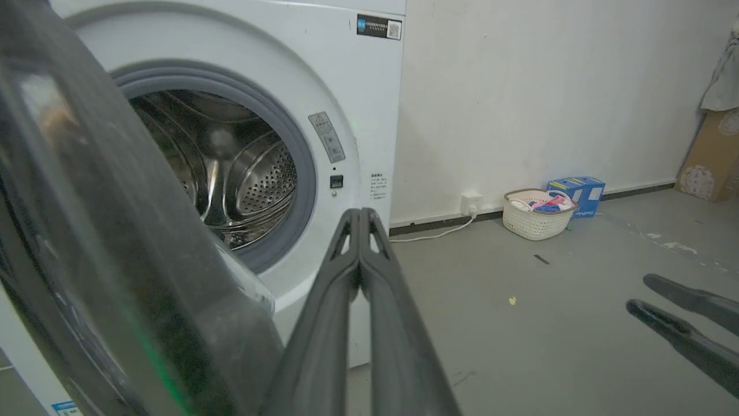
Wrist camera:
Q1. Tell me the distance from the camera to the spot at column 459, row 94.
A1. 106 cm

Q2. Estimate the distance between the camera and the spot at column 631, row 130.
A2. 151 cm

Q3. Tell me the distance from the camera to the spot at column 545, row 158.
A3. 136 cm

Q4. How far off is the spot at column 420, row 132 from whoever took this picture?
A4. 107 cm

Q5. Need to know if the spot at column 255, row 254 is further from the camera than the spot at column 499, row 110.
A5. no

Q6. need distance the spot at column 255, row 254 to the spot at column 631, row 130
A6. 202 cm

